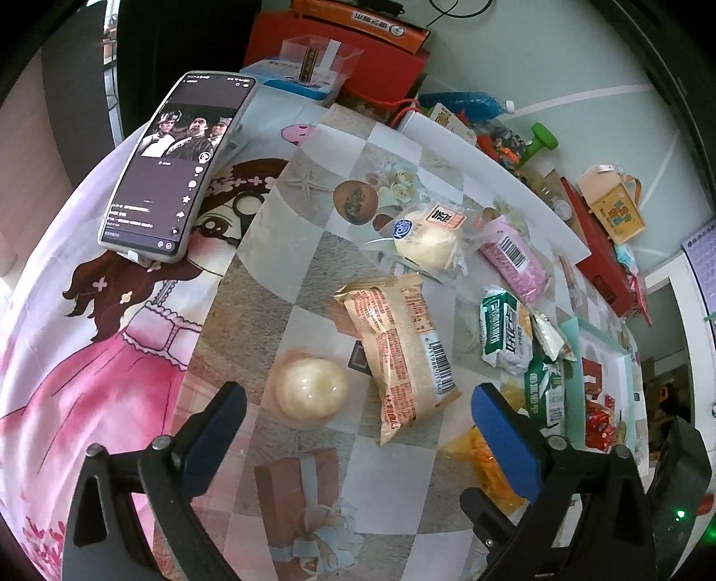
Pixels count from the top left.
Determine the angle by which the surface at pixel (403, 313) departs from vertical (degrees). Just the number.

81

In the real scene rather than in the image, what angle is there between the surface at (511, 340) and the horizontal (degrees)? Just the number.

4

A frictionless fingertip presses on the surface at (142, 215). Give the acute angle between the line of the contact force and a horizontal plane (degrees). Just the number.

70

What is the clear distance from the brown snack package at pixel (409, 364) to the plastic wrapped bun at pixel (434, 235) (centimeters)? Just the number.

1.5

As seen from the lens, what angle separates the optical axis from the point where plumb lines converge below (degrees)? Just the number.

33

